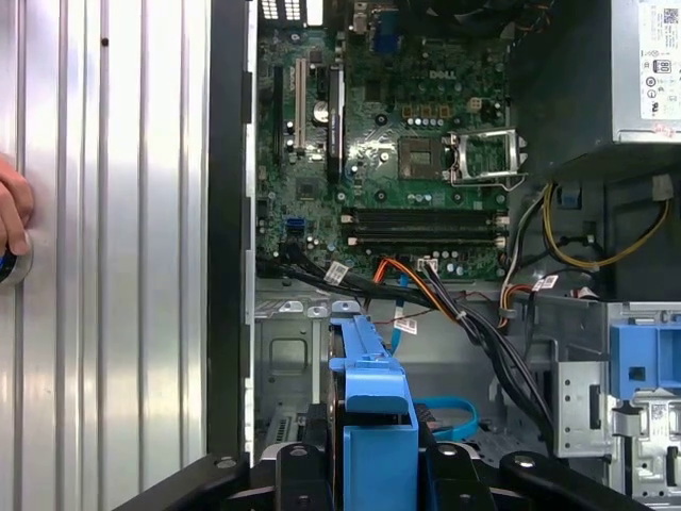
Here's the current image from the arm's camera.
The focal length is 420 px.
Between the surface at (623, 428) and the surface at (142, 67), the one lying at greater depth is the surface at (142, 67).
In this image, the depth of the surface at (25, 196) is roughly 397 mm.
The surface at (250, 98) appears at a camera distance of 253 mm.
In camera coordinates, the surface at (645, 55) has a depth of 277 mm.
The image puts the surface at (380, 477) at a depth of 116 mm.
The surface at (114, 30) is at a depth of 421 mm.
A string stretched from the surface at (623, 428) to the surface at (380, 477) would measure 230 mm.
